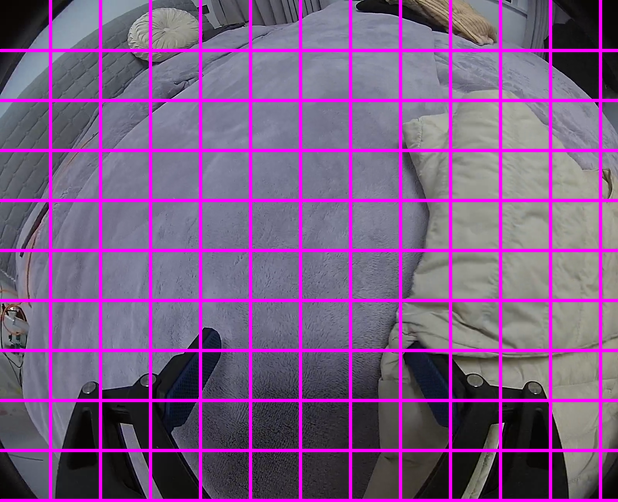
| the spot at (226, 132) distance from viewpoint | 0.204 metres |
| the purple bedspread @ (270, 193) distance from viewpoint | 0.158 metres |
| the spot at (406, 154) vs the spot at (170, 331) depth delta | 0.028 metres |
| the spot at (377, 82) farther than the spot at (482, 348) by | 0.123 metres |
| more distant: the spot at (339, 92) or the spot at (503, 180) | the spot at (339, 92) |
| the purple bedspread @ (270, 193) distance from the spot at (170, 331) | 0.116 metres |
